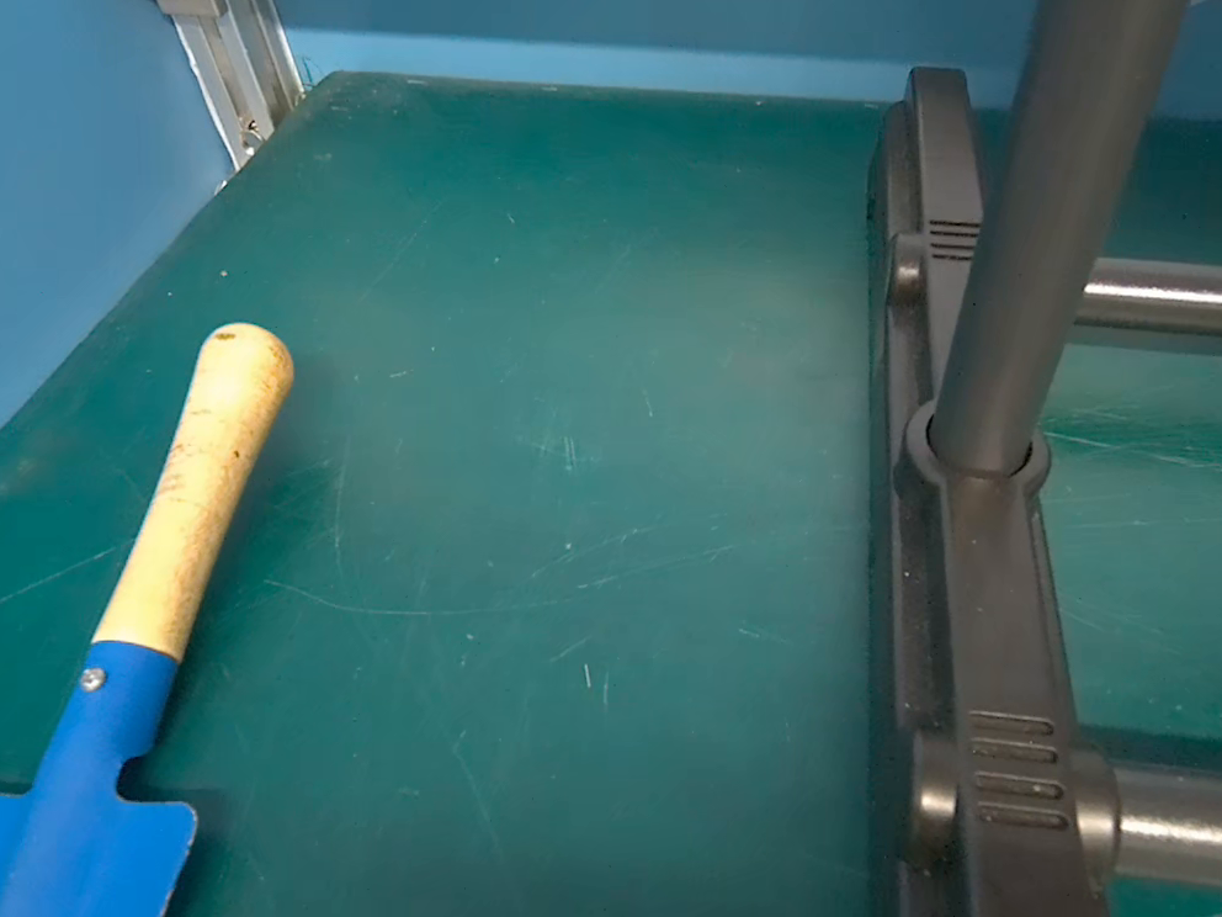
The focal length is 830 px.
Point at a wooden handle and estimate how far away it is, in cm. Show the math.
Pixel: (238, 391)
Opposite edges: (142, 645), (260, 327)
Apparent span = sqrt((260 - 142)^2 + (645 - 327)^2) = 339 px
Actual span ≈ 7.9 cm
Distance from the camera = focal length * actual span / apparent span = 830 * 7.9 / 339 = 19.3 cm
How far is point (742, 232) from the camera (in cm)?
29.9
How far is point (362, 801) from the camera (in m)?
0.174
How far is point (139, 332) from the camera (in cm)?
27.1
